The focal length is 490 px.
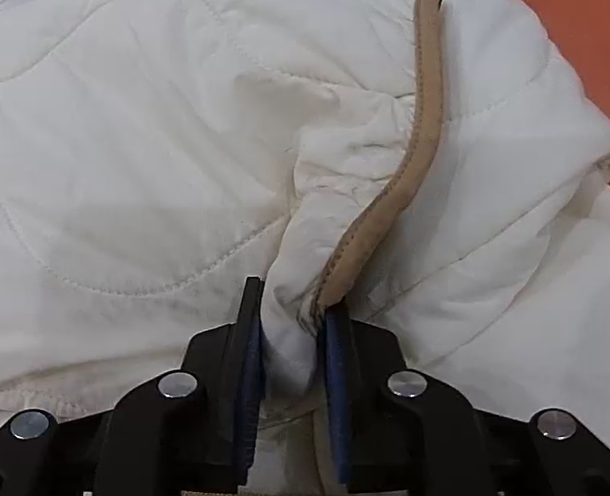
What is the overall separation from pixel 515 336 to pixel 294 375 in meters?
0.049

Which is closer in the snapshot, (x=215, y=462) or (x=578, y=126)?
(x=215, y=462)

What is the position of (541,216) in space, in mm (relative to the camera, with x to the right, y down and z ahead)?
(54, -6, 103)

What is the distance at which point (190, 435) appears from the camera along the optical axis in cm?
7.2

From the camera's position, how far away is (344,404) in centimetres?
7.9

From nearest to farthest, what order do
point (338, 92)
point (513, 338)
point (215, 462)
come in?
point (215, 462) < point (513, 338) < point (338, 92)

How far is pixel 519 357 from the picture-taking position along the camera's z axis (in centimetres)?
10.0

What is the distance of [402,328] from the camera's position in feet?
0.353

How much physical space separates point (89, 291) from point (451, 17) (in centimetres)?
13.0

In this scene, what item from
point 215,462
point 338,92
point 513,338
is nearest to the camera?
point 215,462

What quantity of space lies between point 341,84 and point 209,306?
6.6 centimetres

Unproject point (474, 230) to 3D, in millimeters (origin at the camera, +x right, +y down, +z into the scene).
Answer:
(38, -3, 107)

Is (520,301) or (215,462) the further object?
(520,301)

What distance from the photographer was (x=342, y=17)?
129 millimetres

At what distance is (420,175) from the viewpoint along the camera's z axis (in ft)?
0.355

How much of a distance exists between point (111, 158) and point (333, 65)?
0.217 ft

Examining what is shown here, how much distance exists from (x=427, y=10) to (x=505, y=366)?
99 millimetres

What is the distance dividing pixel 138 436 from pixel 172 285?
57 mm

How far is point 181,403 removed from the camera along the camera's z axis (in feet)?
0.242

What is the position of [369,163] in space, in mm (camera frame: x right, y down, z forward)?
(16, -20, 116)

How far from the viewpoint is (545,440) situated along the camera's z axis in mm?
65

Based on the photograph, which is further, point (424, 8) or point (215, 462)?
point (424, 8)

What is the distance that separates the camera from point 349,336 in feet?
0.309
